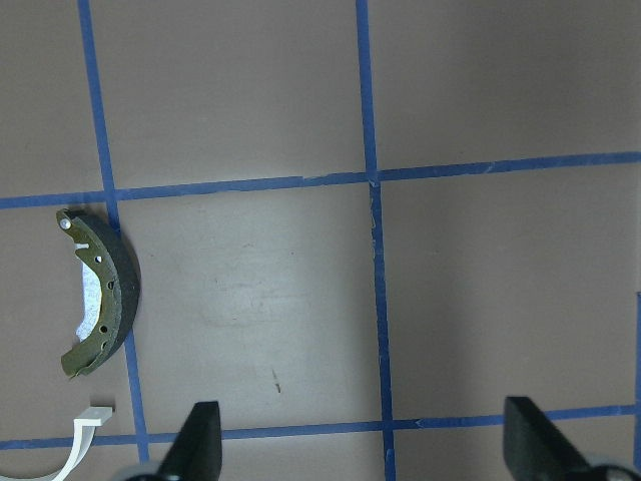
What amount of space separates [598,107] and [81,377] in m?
0.537

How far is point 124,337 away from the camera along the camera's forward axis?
434 mm

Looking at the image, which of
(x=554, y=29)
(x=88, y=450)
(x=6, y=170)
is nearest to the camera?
(x=554, y=29)

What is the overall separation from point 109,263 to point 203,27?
0.221 meters

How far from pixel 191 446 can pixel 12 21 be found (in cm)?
44.5

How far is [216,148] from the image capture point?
16.37 inches

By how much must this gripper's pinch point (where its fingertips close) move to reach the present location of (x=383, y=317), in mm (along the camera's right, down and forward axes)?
(44, 13, 275)

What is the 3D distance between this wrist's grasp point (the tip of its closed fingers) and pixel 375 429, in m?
0.318

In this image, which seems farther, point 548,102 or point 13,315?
point 13,315

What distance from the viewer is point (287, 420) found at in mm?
451

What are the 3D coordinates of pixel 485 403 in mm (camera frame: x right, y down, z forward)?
(155, 154, 445)

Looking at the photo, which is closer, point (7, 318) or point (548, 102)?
point (548, 102)

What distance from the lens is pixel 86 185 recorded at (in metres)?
0.423

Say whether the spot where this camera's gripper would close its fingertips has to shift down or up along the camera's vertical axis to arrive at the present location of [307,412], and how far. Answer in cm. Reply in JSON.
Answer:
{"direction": "down", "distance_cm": 10.7}

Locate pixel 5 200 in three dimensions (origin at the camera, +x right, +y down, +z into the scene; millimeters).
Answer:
(-292, -38, 426)

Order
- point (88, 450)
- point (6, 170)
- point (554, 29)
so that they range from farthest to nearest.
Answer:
point (88, 450), point (6, 170), point (554, 29)

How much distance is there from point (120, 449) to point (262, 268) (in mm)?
233

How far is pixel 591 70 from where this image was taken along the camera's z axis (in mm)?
401

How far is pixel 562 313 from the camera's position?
1.416ft

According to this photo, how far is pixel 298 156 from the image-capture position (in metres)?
0.415

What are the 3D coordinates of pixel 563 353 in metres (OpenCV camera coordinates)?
(0.226, 0.104, 0.437)

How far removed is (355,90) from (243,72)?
98mm

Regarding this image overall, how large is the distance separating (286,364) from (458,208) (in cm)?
21.6

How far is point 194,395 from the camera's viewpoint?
44.9cm

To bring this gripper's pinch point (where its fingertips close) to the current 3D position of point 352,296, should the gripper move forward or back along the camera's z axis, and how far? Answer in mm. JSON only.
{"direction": "forward", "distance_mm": 272}

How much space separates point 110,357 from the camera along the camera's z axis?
0.446m

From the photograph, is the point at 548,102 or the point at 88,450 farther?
the point at 88,450
